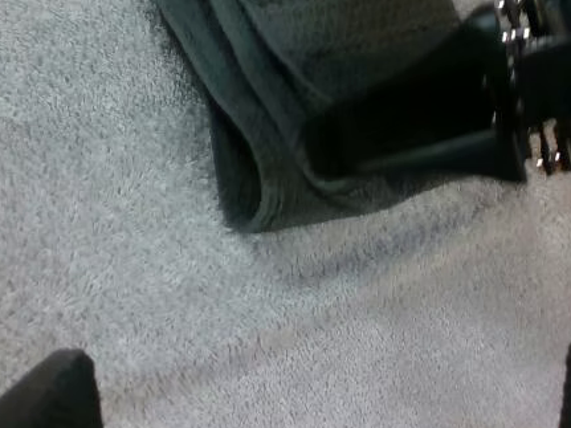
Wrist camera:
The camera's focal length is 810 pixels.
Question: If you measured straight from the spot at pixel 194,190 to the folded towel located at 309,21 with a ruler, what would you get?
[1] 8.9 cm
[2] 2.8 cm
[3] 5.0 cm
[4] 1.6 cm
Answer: 1

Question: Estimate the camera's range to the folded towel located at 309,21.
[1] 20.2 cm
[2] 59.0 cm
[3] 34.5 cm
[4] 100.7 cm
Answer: 3

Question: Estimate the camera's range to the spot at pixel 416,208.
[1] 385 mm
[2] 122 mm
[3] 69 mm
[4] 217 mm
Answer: 1

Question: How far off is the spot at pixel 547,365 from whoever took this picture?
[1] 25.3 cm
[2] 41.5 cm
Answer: 2

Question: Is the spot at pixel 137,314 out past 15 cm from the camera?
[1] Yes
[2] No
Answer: 1

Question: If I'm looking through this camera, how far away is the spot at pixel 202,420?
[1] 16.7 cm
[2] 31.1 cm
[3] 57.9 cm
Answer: 2

